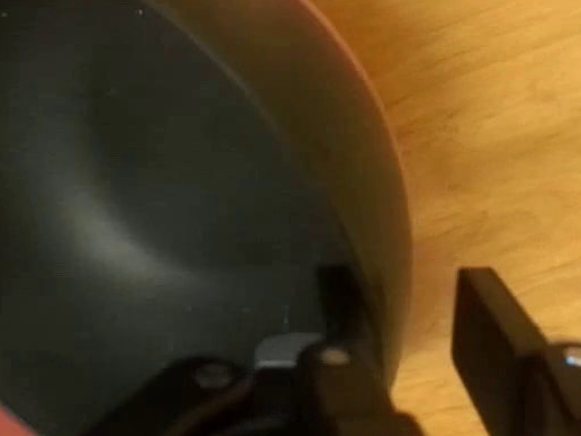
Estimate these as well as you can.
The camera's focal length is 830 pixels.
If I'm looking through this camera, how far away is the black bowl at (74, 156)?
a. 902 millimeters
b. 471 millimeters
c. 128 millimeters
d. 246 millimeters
d.
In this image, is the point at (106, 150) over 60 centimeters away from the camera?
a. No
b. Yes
a.
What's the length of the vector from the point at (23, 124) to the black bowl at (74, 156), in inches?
0.7 inches
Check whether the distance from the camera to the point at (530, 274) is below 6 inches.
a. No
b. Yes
a.
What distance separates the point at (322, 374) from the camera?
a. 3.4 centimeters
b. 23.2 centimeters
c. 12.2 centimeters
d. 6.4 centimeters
c.
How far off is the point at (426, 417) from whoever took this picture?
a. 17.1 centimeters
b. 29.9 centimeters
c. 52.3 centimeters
b.
